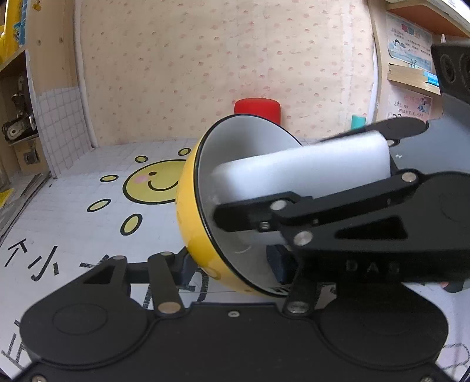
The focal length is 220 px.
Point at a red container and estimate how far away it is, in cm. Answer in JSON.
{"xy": [257, 109], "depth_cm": 32.3}
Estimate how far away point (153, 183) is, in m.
0.274
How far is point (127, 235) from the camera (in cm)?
19.2
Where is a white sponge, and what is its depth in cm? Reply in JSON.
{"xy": [303, 170], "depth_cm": 10.4}
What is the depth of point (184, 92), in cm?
36.6
